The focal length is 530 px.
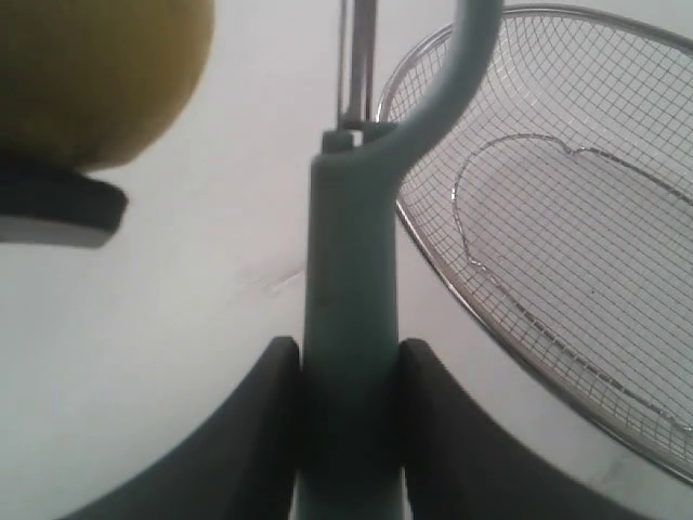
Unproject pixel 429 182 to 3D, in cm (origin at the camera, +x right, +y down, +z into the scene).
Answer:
(5.0, -3.2, 31.8)

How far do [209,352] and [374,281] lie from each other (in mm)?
199

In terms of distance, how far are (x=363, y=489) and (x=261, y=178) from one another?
0.254 meters

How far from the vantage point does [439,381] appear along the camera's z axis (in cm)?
9.5

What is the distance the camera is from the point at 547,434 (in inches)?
10.36

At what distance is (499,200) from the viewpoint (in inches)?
12.63

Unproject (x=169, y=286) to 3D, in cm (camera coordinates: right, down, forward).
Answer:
(-9.8, 2.8, 29.8)

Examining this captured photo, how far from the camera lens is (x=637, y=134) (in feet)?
1.078

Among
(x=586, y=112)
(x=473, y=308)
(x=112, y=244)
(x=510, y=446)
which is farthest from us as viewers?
(x=586, y=112)

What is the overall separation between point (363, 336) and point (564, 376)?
0.200m

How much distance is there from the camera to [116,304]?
0.293 meters

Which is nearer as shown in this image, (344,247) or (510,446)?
(510,446)

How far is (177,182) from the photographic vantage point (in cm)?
33.0

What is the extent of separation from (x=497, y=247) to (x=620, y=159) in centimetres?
10.1

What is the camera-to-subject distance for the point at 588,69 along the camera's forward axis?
32.3 centimetres

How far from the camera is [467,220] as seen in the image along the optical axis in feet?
1.030

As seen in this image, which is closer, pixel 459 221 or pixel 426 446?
pixel 426 446

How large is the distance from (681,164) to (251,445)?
33.5 centimetres

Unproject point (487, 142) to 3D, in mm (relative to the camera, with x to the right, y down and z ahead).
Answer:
(90, -59, 336)

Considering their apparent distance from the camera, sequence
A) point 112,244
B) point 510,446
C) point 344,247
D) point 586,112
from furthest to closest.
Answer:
1. point 586,112
2. point 112,244
3. point 344,247
4. point 510,446

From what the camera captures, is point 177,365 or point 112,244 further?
point 112,244

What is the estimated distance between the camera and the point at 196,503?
6.1 cm

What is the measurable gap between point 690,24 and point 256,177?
339mm
